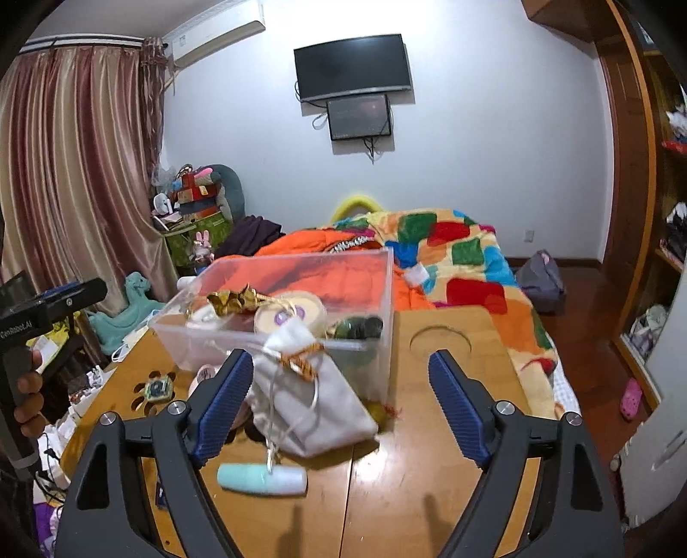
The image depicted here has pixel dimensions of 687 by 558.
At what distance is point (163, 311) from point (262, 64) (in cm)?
199.9

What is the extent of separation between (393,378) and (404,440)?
6.8 cm

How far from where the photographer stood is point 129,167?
1366 millimetres

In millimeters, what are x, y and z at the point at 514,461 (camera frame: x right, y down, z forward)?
(44, 44, 44)

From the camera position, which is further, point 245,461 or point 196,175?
point 196,175

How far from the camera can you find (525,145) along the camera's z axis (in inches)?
51.01

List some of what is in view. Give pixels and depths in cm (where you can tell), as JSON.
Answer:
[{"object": "white drawstring pouch", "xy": [309, 399], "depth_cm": 16.7}, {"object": "mint tube", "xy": [262, 478], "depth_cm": 14.9}, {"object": "dark green bottle", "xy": [358, 329], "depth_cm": 19.0}, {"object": "clear plastic box", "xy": [300, 308]}]

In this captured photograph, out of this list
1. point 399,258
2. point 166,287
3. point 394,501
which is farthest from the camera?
point 166,287

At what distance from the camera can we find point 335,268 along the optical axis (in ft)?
1.077

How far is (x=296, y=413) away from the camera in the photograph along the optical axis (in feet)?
0.540

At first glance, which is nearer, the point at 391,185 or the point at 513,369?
the point at 513,369

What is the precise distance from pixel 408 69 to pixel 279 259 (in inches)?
65.86

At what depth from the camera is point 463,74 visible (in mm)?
1175

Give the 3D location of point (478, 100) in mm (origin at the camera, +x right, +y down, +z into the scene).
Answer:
(916, -1212, 1241)

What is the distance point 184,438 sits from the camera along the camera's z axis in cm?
5.8

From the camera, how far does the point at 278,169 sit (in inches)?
69.15

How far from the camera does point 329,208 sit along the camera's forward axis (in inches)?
72.54

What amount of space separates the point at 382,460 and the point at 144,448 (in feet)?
0.567
